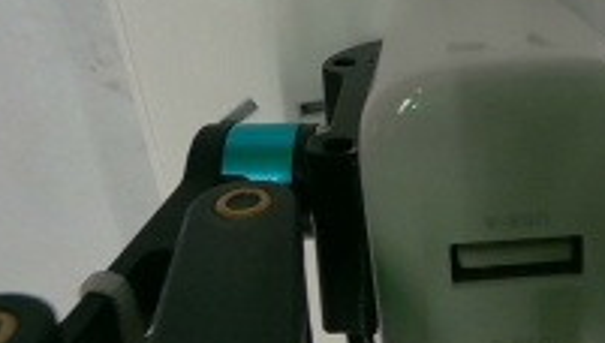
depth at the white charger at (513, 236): 65 mm
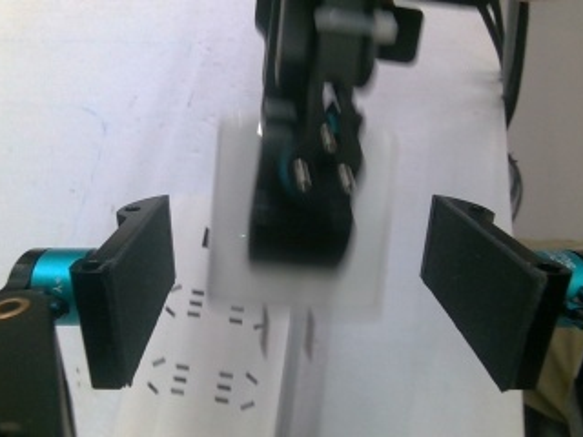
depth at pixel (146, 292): 92 mm
